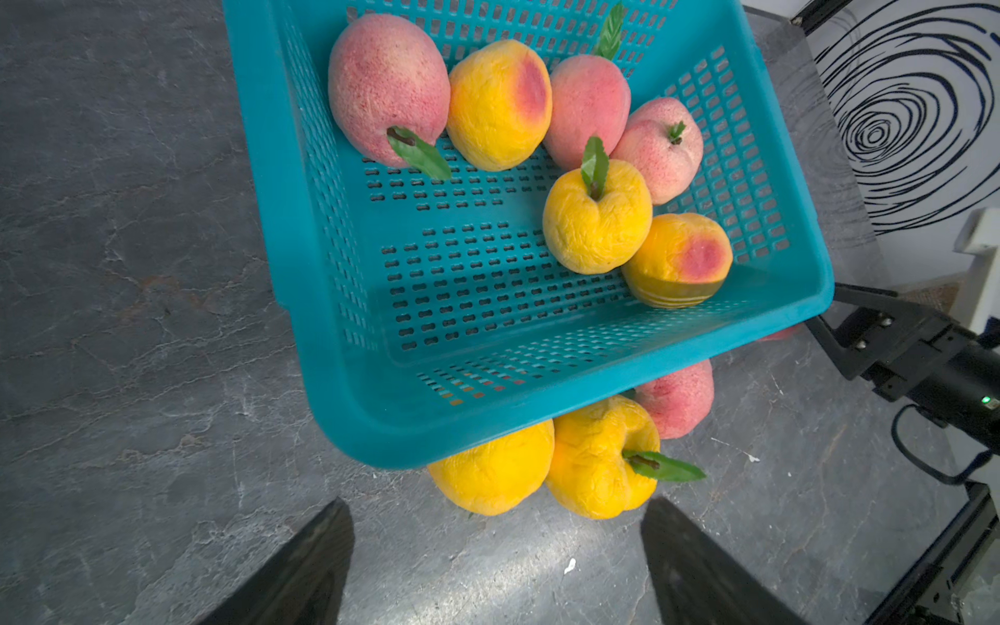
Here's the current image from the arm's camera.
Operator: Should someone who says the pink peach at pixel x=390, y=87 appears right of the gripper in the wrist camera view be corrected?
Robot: yes
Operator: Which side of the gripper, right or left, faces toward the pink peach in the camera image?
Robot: left
